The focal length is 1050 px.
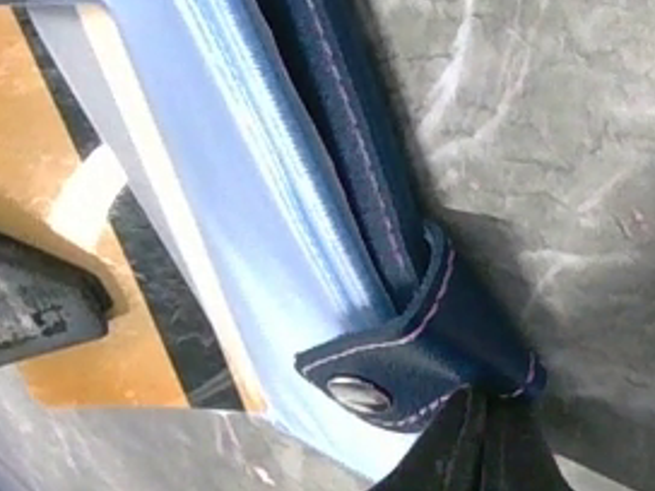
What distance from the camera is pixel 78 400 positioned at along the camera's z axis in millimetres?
232

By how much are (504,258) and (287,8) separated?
4.0cm

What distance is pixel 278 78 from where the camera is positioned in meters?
0.136

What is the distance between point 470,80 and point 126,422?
25.9cm

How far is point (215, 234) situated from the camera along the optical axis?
0.170m

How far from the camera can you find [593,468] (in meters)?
0.140

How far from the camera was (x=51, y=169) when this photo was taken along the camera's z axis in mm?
191

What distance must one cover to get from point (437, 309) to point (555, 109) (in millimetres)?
36

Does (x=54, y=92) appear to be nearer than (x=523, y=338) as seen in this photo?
No

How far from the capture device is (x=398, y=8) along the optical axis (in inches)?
4.71

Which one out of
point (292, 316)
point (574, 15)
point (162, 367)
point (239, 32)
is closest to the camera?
point (574, 15)

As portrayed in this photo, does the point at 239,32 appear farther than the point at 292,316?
No

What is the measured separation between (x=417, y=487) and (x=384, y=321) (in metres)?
0.045

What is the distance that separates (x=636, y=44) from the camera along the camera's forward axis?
3.69 inches

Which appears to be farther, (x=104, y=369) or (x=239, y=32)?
(x=104, y=369)

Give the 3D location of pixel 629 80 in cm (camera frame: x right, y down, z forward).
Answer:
(2.9, -1.6, 9.7)

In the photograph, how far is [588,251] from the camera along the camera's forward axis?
116mm

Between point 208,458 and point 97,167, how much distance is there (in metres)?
0.133

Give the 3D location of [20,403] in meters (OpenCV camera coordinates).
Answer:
(-0.135, 0.072, 0.503)

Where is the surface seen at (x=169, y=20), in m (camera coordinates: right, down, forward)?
(-0.020, -0.030, 0.145)

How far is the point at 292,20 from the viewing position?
0.131 meters

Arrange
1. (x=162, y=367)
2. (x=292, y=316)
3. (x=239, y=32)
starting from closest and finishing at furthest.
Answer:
1. (x=239, y=32)
2. (x=292, y=316)
3. (x=162, y=367)

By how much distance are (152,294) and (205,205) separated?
36mm
